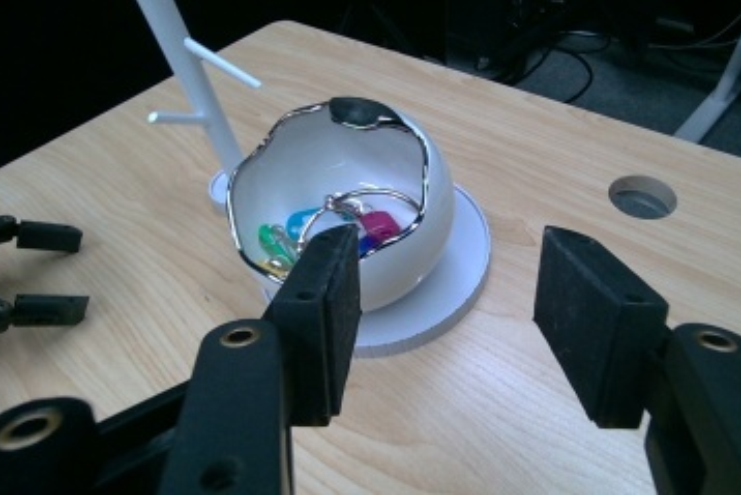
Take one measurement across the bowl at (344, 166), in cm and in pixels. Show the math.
Actual size ≈ 13.8 cm
Edges: (231, 182), (451, 220)
Apparent size = √((451 − 231)² + (220 − 182)²) = 223 px
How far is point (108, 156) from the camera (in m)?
0.463
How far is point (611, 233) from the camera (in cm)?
32.9
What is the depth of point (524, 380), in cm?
26.5
